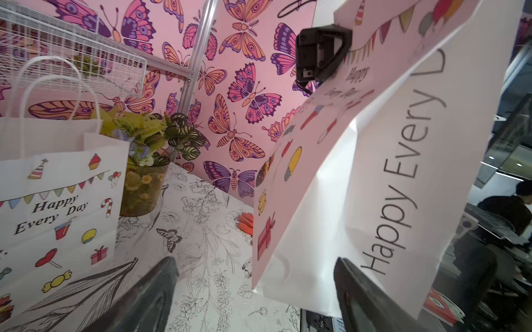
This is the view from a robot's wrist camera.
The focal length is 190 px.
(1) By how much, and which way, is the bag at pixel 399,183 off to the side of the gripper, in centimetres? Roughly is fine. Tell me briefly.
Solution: Best guess: 10 centimeters to the right.
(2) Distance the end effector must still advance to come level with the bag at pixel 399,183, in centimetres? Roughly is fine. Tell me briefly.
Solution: Roughly 4 centimeters.
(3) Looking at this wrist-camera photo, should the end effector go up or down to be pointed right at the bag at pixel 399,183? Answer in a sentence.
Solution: The gripper should go up.
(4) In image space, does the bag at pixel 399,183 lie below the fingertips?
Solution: No.
